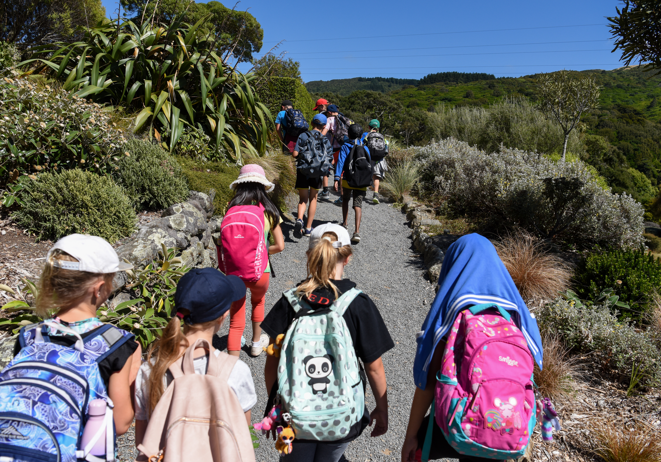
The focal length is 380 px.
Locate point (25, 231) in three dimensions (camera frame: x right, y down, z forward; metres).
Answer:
(-2.84, 0.01, 3.56)

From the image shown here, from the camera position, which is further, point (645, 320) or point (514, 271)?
point (514, 271)

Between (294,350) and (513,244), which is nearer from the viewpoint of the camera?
(294,350)

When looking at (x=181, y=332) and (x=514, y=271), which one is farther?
(x=514, y=271)

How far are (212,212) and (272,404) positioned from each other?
160 inches

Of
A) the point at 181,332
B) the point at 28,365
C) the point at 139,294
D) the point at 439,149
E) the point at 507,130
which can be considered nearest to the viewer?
the point at 28,365

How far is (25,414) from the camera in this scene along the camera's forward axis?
1124 millimetres

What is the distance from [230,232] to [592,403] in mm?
3128

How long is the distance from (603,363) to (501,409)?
2.76 m

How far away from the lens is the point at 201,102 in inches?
259

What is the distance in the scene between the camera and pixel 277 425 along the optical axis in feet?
5.23

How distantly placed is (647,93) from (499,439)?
91291 millimetres

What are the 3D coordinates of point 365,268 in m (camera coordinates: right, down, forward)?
(0.51, 0.55, 5.59)

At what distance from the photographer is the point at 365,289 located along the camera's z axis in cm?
500

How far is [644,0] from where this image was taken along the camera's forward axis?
15.2ft

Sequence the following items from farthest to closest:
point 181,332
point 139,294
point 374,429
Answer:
point 139,294 → point 374,429 → point 181,332

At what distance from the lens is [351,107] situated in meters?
32.7

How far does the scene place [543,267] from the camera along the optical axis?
179 inches

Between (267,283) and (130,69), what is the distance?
4.66 meters

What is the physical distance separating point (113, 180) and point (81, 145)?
502mm

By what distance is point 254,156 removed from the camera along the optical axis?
6.90 m

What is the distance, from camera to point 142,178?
453 centimetres

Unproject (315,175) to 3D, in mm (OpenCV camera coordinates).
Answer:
(-218, -835, 5715)
